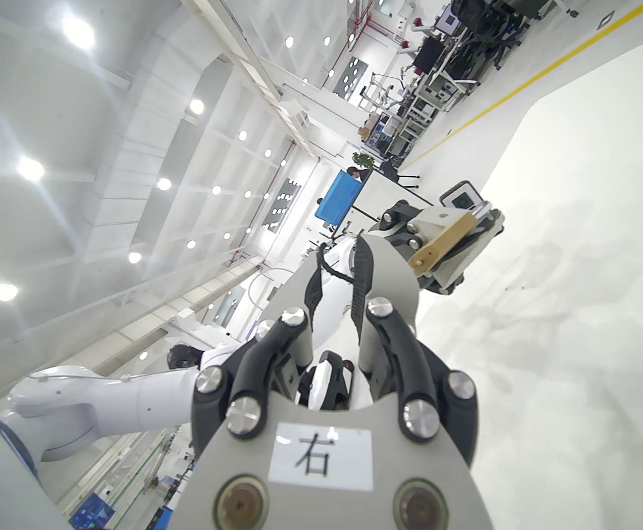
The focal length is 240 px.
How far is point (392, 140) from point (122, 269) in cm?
585.2

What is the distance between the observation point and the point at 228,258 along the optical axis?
615.5 cm

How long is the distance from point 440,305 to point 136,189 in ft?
13.382

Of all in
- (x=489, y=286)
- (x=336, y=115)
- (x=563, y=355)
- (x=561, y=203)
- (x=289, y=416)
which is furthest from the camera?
(x=336, y=115)

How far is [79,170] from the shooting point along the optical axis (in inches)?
97.40

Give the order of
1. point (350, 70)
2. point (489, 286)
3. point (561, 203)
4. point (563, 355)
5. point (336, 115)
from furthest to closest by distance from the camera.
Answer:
point (350, 70) → point (336, 115) → point (489, 286) → point (561, 203) → point (563, 355)

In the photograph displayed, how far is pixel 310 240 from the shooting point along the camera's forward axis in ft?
19.822

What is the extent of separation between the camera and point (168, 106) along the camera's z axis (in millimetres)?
2976

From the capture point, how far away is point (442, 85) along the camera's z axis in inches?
151.05

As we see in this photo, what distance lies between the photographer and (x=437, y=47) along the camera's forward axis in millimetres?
3441

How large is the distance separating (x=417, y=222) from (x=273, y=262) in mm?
6101

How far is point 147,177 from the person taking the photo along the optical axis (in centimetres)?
326.9

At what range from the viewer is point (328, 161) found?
6.023 metres

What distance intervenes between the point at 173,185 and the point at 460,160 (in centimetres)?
419.0

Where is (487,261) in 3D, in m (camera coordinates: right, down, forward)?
(0.245, 0.015, 0.342)

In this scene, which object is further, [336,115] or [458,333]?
[336,115]

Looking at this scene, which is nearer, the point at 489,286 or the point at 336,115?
the point at 489,286

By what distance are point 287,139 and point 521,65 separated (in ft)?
16.081

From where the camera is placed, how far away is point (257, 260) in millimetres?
6245

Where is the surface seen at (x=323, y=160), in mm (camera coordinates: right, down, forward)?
(69, -2302, 6038)

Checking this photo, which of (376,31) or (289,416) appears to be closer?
(289,416)

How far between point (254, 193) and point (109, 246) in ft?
11.140

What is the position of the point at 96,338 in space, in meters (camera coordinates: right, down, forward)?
(-3.823, 1.486, 3.733)
